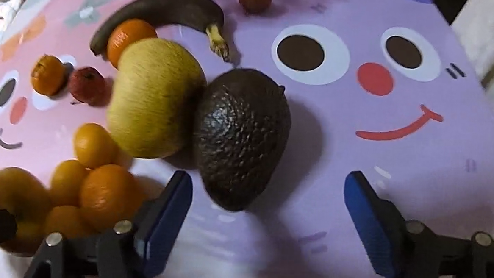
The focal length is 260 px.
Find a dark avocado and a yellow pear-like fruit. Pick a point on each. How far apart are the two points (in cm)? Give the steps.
Dark avocado: at (242, 136), depth: about 12.7 cm
Yellow pear-like fruit: at (155, 98), depth: about 12.4 cm
Difference across the image: about 4.9 cm
Depth difference = 12.7 - 12.4 = 0.3 cm
Total distance = sqrt(difference across the image^2 + depth difference^2) = sqrt(4.9^2 + 0.3^2) = 4.9 cm
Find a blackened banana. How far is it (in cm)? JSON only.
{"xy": [159, 13], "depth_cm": 21.4}
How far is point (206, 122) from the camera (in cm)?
13.1
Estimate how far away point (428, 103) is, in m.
0.19
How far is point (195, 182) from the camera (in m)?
0.16
